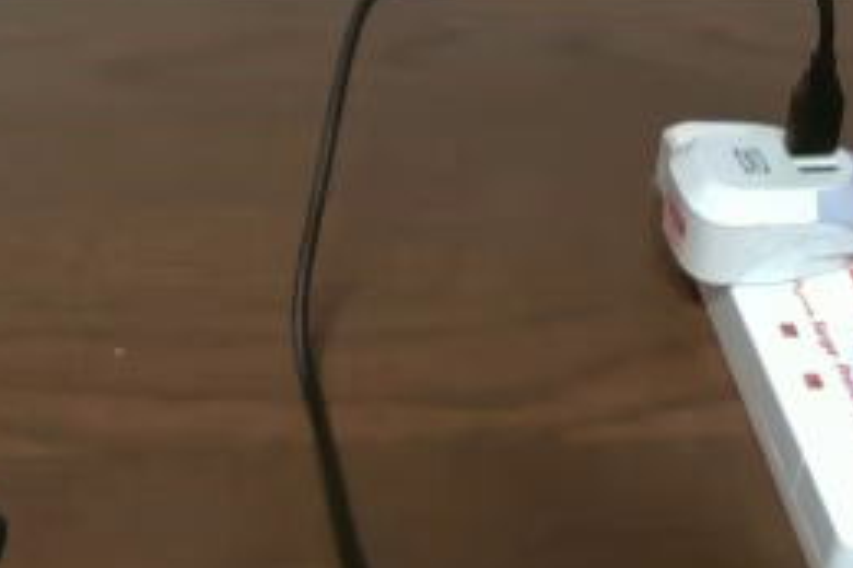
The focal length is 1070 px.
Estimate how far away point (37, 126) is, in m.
0.473
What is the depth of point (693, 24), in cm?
57.1
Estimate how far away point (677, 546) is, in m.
0.287
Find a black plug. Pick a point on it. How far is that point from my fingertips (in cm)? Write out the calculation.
Where the fingertips would meet: at (470, 537), depth: about 9.5 cm
Black plug: at (821, 100), depth: about 34.2 cm
Ahead = object depth - fingertip depth = 34.2 - 9.5 = 24.7 cm
Right of the fingertips: about 11.2 cm
Down from the fingertips: about -5.0 cm
Straight-line distance = sqrt(ahead^2 + right^2 + down^2) = sqrt(24.7^2 + 11.2^2 + (-5.0)^2) = 27.6 cm
